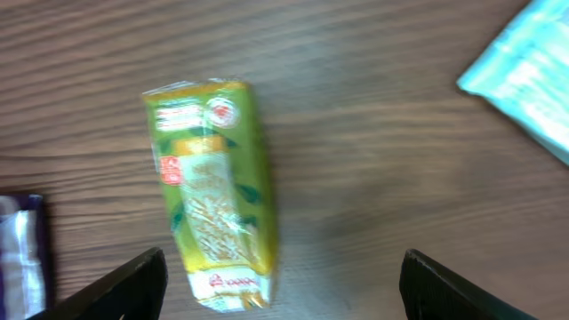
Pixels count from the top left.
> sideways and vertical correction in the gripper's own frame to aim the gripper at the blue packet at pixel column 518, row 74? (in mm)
Right 147 millimeters, up 45 millimeters.
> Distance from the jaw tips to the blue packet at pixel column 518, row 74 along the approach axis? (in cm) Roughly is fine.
About 11 centimeters.
